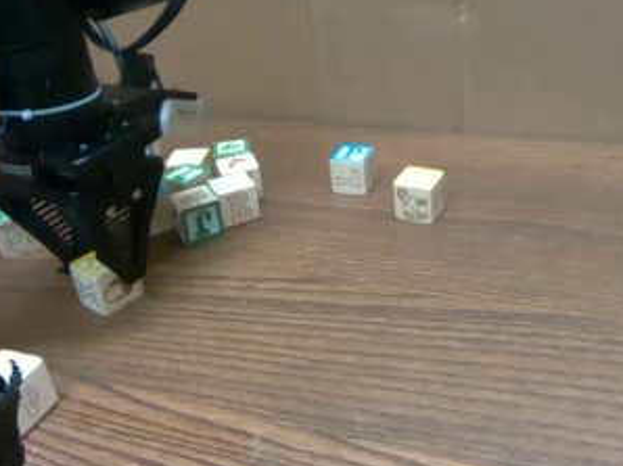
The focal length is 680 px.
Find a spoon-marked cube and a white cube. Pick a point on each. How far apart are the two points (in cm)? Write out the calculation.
Spoon-marked cube: at (201, 226), depth ≈ 50.2 cm
White cube: at (419, 184), depth ≈ 49.2 cm
Gap in the image plane ≈ 16.3 cm
Depth gap = 50.2 - 49.2 = 1.0 cm
Total distance = sqrt(gap in the image plane^2 + depth gap^2) = sqrt(16.3^2 + 1.0^2) = 16.3 cm
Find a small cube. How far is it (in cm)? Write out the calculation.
Pixel: (103, 293)
Opposite edges: (69, 266), (128, 302)
Size in pixels = sqrt((128 - 69)^2 + (302 - 266)^2) = 69 px
Physical size ≈ 4.3 cm
Depth = focal length * physical size / size in pixels = 680 * 4.3 / 69 = 42.4 cm
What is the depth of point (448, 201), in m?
0.53
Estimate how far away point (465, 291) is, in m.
0.42
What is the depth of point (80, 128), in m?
0.37
